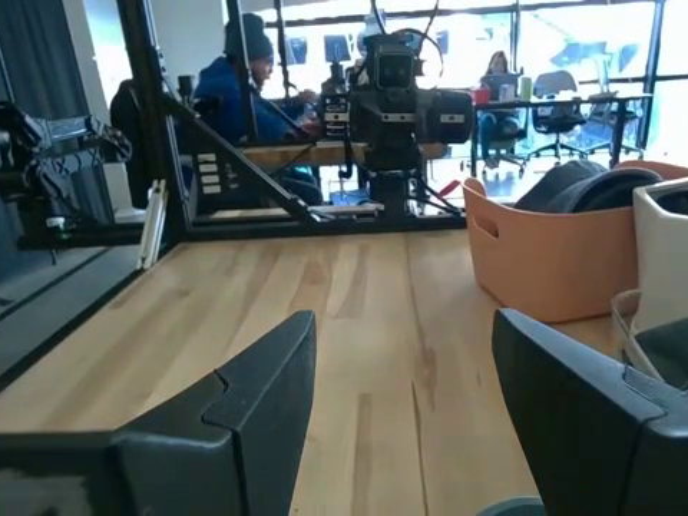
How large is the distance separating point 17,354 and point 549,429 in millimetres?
536

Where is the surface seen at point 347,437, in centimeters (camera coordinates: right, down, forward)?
(0.3, 12.9, 33.2)

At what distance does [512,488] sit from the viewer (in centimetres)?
27.6

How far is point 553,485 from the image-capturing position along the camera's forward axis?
0.080 metres

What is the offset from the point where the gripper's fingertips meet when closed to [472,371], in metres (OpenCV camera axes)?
(0.093, 0.078, 0.282)

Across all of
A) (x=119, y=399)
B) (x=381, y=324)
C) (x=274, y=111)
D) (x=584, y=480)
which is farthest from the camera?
(x=274, y=111)

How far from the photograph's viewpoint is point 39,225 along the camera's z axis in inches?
31.94

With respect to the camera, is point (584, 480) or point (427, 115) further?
point (427, 115)

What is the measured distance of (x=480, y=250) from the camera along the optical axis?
1.652ft

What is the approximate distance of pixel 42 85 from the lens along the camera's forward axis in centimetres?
291.0

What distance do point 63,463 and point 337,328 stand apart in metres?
0.449

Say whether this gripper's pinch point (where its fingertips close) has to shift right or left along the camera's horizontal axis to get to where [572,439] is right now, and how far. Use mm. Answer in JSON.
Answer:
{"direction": "right", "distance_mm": 20}

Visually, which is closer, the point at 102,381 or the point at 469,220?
the point at 102,381

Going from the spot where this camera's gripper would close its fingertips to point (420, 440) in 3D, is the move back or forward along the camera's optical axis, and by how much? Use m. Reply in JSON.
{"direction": "forward", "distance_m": 0.213}

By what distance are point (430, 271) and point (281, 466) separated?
0.541m

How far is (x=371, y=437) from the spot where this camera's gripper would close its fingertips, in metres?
0.247

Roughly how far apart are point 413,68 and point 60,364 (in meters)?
0.505

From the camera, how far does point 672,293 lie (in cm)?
33.0

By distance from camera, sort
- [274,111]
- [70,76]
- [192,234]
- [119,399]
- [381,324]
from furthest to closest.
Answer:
[70,76] > [274,111] > [192,234] > [381,324] > [119,399]

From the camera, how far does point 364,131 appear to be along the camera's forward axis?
0.581 meters

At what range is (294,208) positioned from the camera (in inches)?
30.32

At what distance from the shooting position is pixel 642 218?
35.8cm

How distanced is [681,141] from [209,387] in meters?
4.387

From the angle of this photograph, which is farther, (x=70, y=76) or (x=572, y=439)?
(x=70, y=76)

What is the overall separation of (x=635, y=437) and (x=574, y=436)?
0.016 meters

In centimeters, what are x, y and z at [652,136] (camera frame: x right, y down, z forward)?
(246.0, -96.5, 353.3)

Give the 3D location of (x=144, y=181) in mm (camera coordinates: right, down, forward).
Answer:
(-325, -126, 778)
